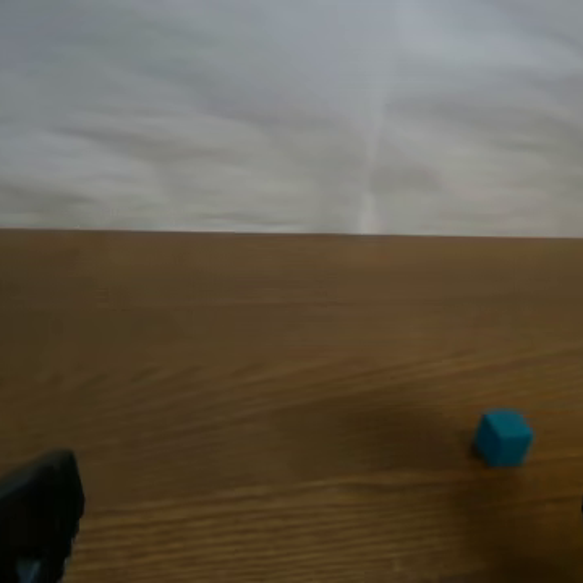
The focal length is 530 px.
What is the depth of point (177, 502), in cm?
30.1
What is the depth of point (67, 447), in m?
0.324
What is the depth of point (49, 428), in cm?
33.5
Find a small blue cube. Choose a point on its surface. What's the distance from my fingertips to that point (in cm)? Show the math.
Where the fingertips would meet: at (328, 486), depth: about 9.6 cm
Small blue cube: at (502, 436), depth: about 34.9 cm
Forward = object depth - fingertip depth = 34.9 - 9.6 = 25.3 cm
Right of the fingertips: about 11.7 cm
Down from the fingertips: about 6.0 cm
Straight-line distance = sqrt(forward^2 + right^2 + down^2) = sqrt(25.3^2 + 11.7^2 + 6.0^2) = 28.5 cm
